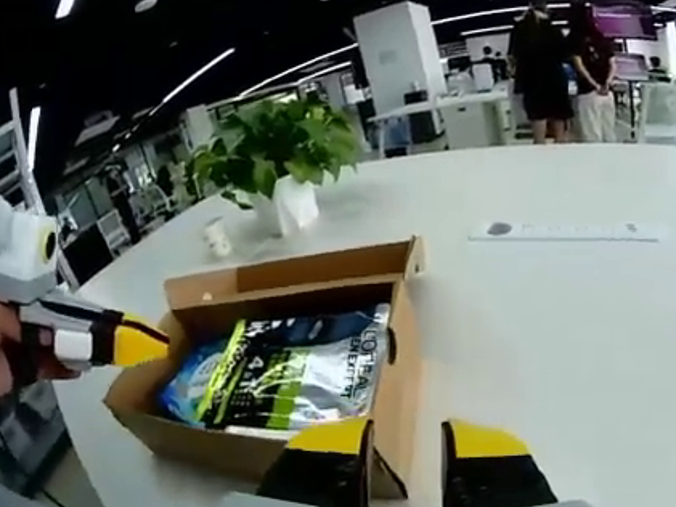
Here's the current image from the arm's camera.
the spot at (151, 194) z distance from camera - 508.6 cm
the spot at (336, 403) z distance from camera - 20.9 cm
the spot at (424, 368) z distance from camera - 29.7 cm
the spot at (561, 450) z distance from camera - 17.1 cm
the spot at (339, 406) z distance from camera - 20.6 cm
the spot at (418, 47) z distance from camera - 437.2 cm
